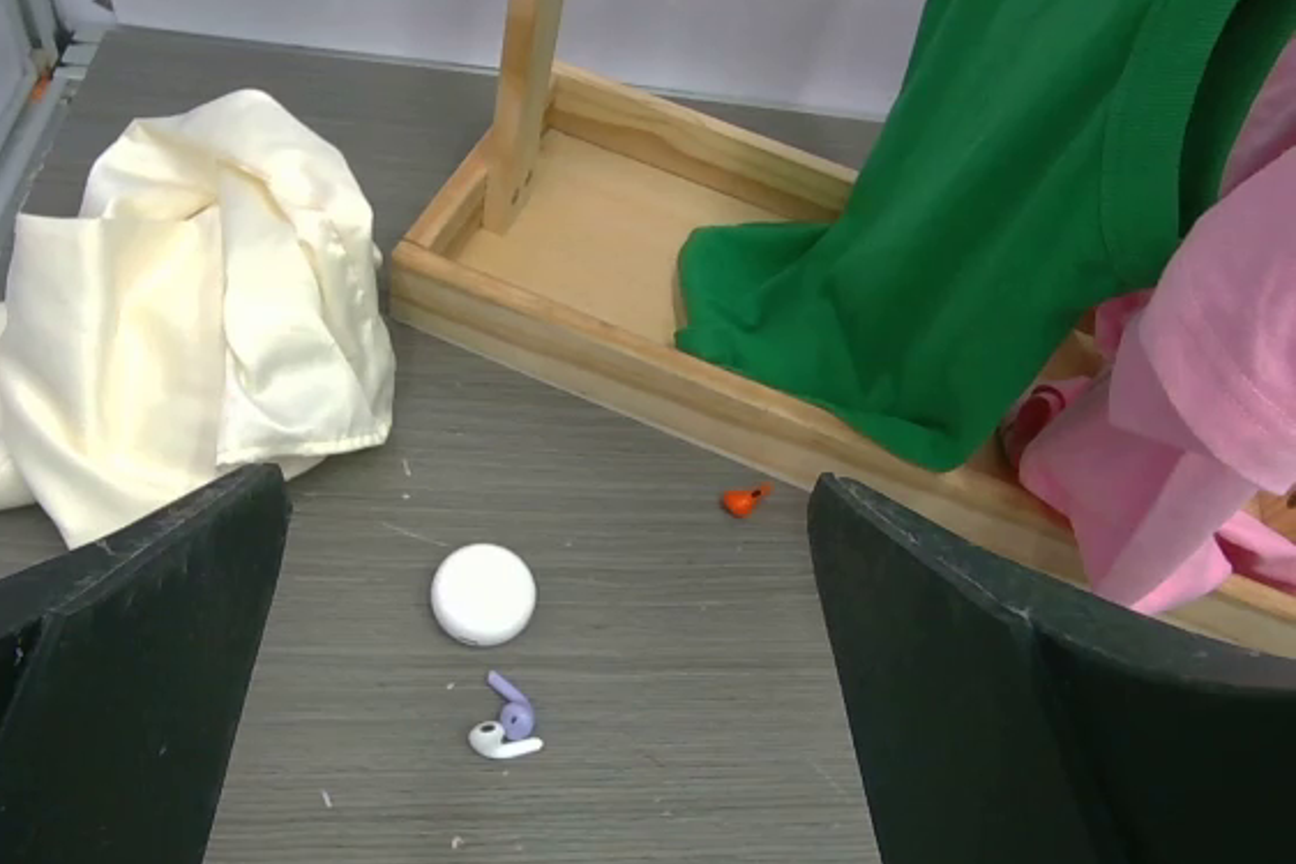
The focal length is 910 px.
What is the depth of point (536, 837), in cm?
37.7
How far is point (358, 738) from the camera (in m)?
0.390
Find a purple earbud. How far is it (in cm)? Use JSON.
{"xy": [520, 720], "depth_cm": 39.6}
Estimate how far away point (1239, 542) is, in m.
0.453
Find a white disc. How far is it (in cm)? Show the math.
Location: (483, 593)
Edge pixels: (432, 595), (536, 595)
Size in the image = 536 − 432 = 104 px
Real size ≈ 4.8 cm
Distance = focal length × real size / size in the image = 910 × 4.8 / 104 = 42.0 cm
